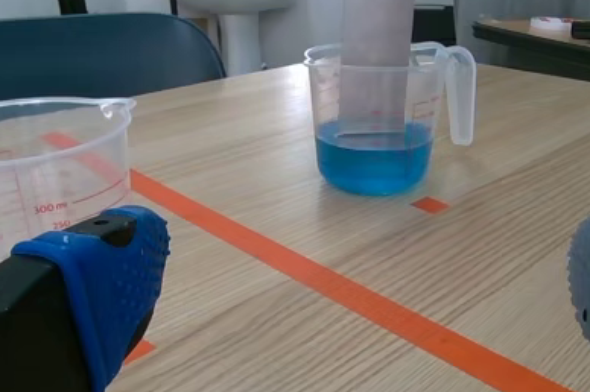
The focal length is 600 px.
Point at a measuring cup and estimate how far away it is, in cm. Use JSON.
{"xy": [370, 155], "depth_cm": 37.5}
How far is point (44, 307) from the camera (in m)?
0.084
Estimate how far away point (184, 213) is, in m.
0.373
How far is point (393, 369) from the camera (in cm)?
24.1
